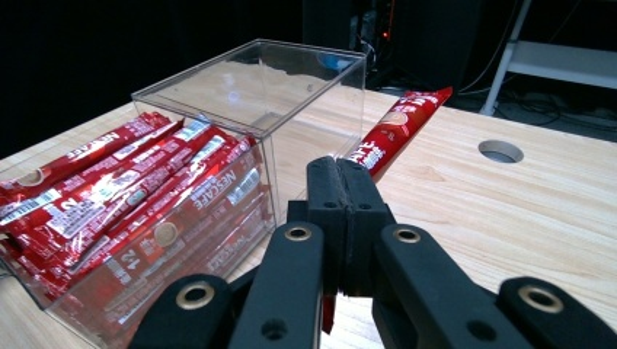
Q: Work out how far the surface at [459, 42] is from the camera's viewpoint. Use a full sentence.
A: Seen from the camera, the surface at [459, 42] lies at a depth of 142.6 cm.
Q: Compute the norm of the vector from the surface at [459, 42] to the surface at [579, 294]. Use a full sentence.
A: A string stretched from the surface at [459, 42] to the surface at [579, 294] would measure 145.3 cm.
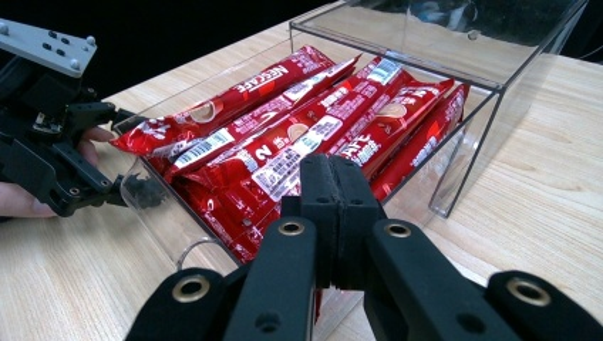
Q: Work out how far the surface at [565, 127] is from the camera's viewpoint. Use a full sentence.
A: Seen from the camera, the surface at [565, 127] lies at a depth of 29.5 cm.
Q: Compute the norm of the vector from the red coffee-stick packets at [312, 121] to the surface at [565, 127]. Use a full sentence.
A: A string stretched from the red coffee-stick packets at [312, 121] to the surface at [565, 127] would measure 28.5 cm.
